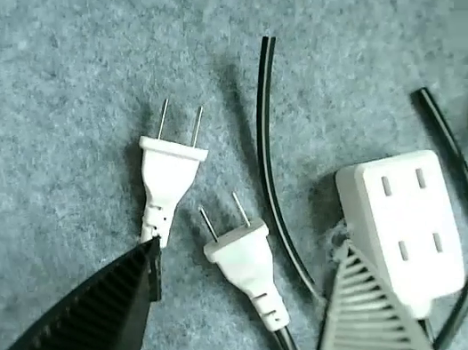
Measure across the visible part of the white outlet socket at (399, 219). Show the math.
True size ≈ 5.5 cm
Edges: (384, 158), (424, 319)
Size in the image = √((424 - 384)² + (319 - 158)²) = 166 px
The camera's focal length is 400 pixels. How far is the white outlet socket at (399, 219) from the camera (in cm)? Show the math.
Distance = focal length × true size / size in the image = 400 × 5.5 / 166 = 13.3 cm
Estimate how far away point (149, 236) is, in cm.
14.4
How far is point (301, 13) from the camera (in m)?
0.15
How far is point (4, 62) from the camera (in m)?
0.14
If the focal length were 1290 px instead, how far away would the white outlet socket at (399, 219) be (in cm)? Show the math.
Distance = focal length × true size / size in the image = 1290 × 5.5 / 166 = 42.7 cm
